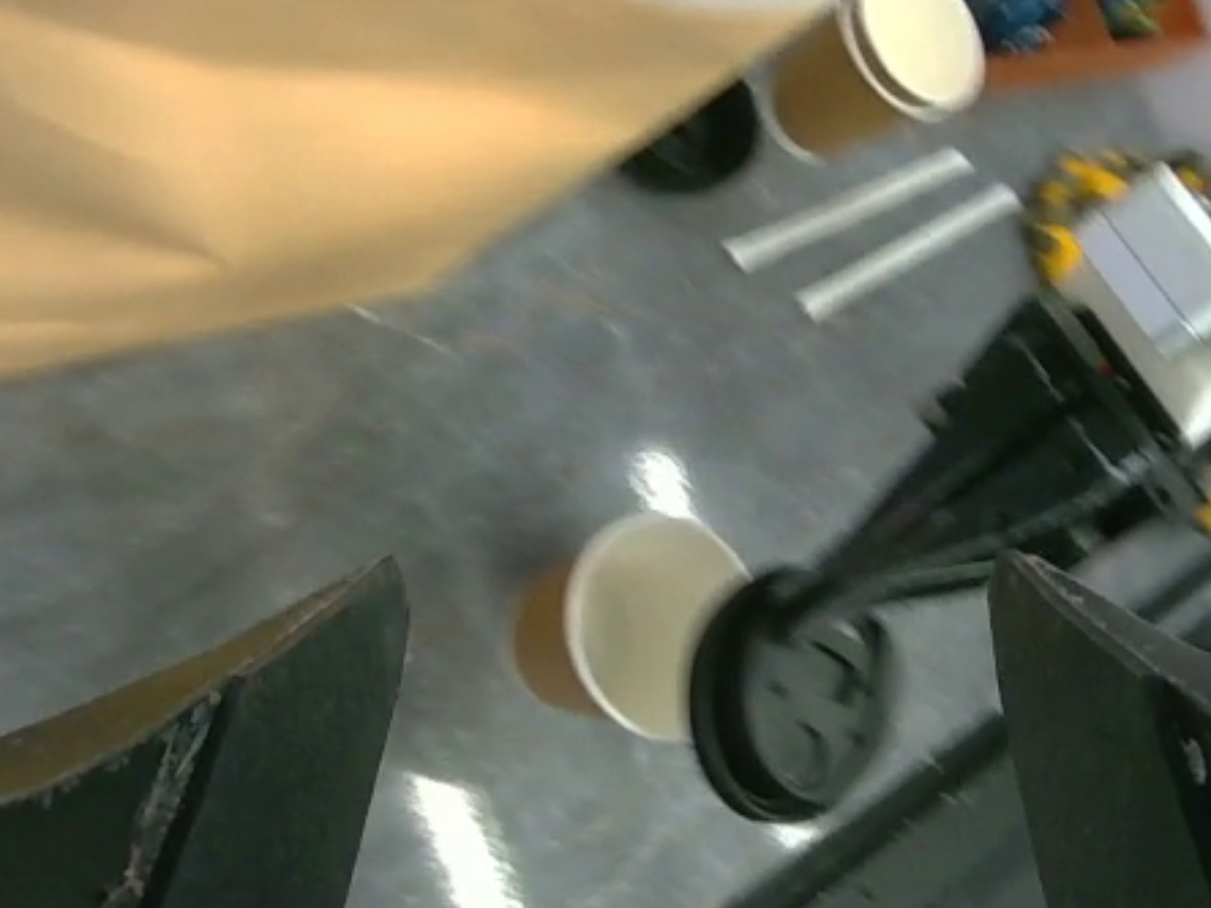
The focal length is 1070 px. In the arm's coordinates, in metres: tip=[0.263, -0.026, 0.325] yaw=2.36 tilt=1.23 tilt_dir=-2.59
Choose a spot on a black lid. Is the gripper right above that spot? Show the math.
Black lid: pixel (789, 710)
Where the gripper would land: (239, 691)
Gap right in the picture ≈ 0.141 m
Gap up in the picture ≈ -0.009 m
Picture right, in the arm's axes = (cos(yaw), sin(yaw)) = (cos(2.36), sin(2.36)) = (-0.710, 0.704)
Picture up, in the arm's axes = (-sin(yaw), cos(yaw)) = (-0.704, -0.710)
Move = gap right × picture right + gap up × picture up = 0.141 × (-0.710, 0.704) + (-0.009) × (-0.704, -0.710) = (-0.094, 0.106) m
New position = tip + move = (0.263, -0.026) + (-0.094, 0.106) = (0.169, 0.080) m
Distance to move = √((-0.094)² + 0.106²) = 0.142 m
Lined up (within 0.02 m)? 0.142 ≥ 0.02, so no
